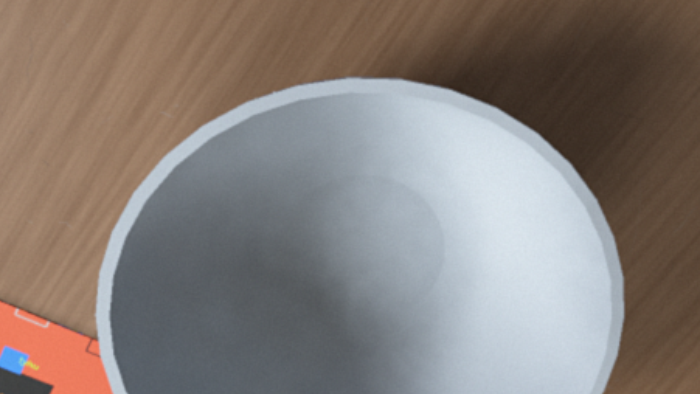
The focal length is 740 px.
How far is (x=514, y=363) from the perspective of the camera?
0.209m

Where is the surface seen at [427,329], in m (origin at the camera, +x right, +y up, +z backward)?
(0.024, -0.041, -0.226)

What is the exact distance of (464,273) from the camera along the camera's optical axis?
219 millimetres

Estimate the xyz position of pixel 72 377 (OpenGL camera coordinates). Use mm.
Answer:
(-86, -56, -237)

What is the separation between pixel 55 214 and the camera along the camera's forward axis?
21.7 cm

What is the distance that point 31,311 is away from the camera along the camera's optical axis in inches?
9.01

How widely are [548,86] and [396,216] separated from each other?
0.057 metres

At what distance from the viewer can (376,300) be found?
224 mm

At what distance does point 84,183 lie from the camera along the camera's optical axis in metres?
0.214

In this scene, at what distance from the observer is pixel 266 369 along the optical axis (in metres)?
0.220

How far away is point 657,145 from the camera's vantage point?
209mm

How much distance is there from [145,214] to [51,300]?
0.076m
